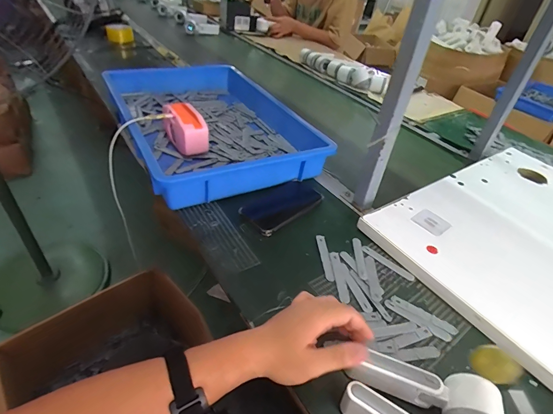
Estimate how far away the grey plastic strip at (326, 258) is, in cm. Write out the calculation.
Edges: (319, 235), (331, 282)
True size: about 8.1 cm
Size in pixels = sqrt((331 - 319)^2 + (282 - 235)^2) = 49 px
Focal length: about 330 px
Depth = focal length * true size / size in pixels = 330 * 8.1 / 49 = 54.6 cm
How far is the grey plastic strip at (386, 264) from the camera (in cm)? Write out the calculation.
Edges: (362, 247), (414, 280)
True size: about 10.8 cm
Size in pixels = sqrt((414 - 362)^2 + (280 - 247)^2) = 62 px
Depth = focal length * true size / size in pixels = 330 * 10.8 / 62 = 57.5 cm
